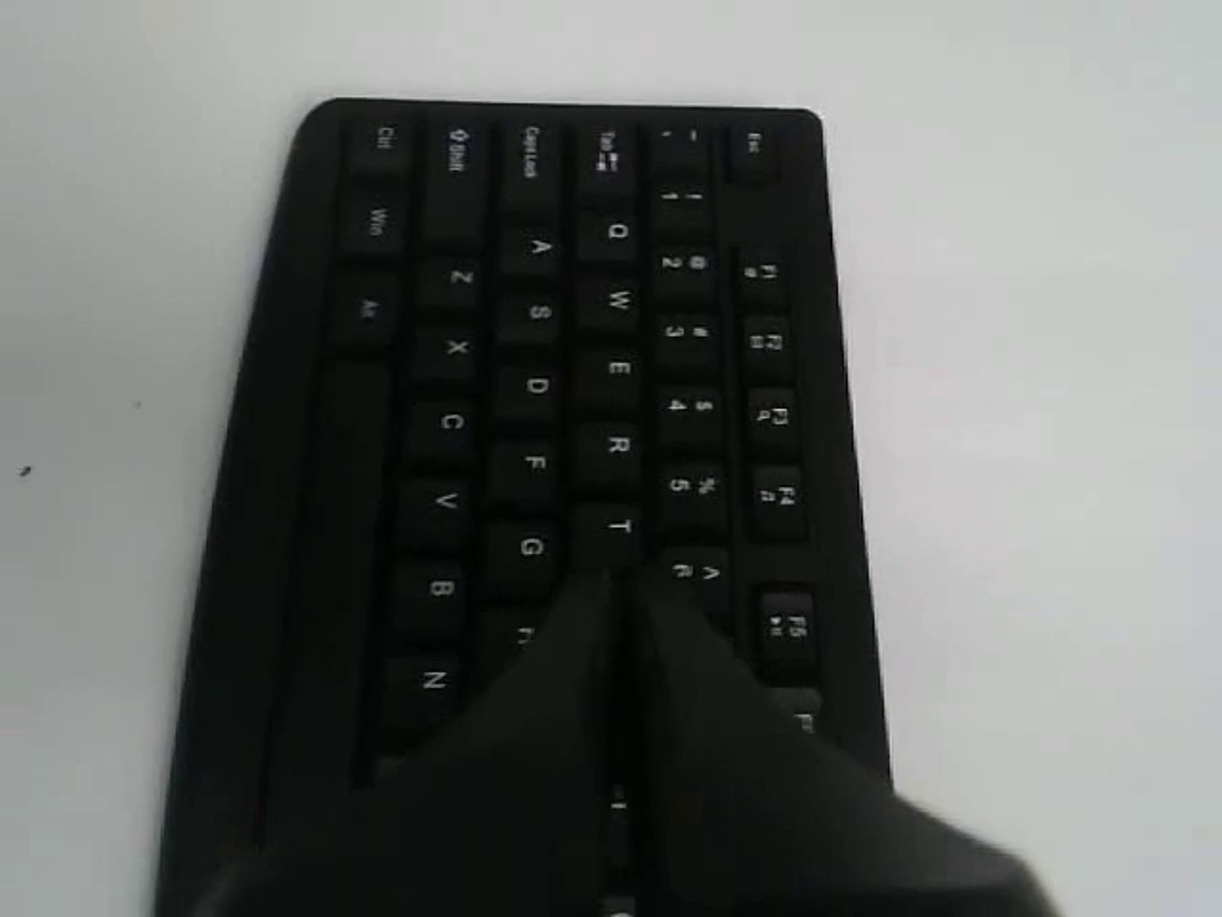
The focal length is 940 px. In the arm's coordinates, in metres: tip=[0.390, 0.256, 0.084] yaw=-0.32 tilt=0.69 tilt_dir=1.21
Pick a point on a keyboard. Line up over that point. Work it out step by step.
Keyboard: at (545, 348)
Where the gripper would land: (593, 710)
Gap right in the image ≈ -0.013 m
Gap up in the image ≈ 0.079 m
Image right, in the arm's axes = (cos(yaw), sin(yaw)) = (cos(-0.32), sin(-0.32)) = (0.949, -0.315)
Image up, in the arm's axes = (-sin(yaw), cos(yaw)) = (0.315, 0.949)
Move = gap right × image right + gap up × image up = -0.013 × (0.949, -0.315) + 0.079 × (0.315, 0.949) = (0.013, 0.079) m
New position = tip + move = (0.390, 0.256) + (0.013, 0.079) = (0.403, 0.335) m
Length of the move = √(0.013² + 0.079²) = 0.080 m
Lined up before moving (within 0.02 m)? 0.080 ≥ 0.02, so no
